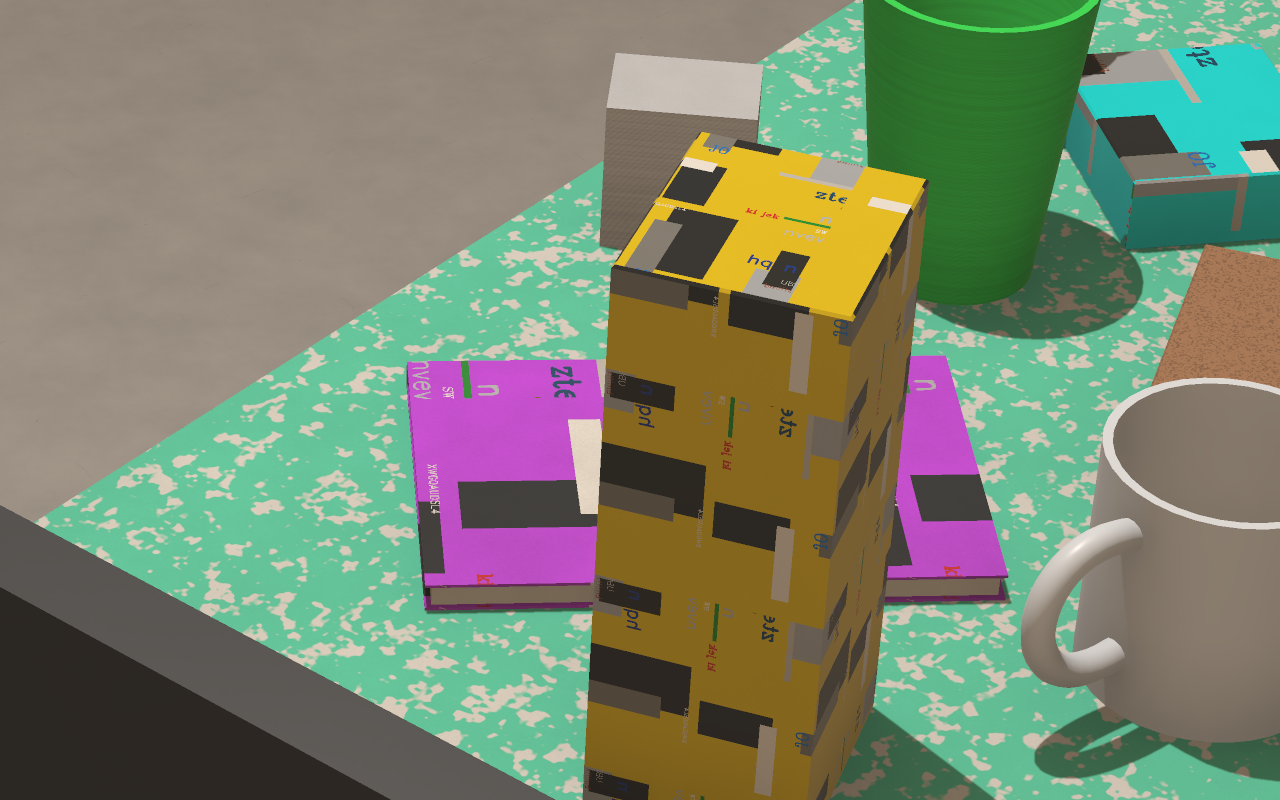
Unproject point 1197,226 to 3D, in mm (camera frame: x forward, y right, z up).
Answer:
(1348, 192, 60)

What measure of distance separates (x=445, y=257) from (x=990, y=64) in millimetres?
1741

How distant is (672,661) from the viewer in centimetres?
105.2

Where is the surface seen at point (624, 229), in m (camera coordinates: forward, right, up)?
(1.329, -0.005, 0.058)

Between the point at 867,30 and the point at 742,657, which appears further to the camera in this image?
the point at 867,30

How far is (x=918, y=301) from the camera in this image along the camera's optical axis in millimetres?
1314

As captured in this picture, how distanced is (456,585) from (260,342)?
5.654 ft

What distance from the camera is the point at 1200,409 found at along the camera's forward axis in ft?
3.770

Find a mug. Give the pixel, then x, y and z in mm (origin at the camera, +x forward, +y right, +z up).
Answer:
(1174, 569), at (1099, 150, -48)

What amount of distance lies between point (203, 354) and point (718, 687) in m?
1.829

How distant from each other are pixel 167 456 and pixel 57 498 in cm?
149.4

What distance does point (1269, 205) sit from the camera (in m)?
1.349

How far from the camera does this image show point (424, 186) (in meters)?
3.055

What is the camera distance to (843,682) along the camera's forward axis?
107.7cm

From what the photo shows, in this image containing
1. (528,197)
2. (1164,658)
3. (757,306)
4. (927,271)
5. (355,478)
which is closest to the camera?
(757,306)

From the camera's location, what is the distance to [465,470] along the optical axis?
1204 millimetres

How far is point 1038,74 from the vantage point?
1.257 meters
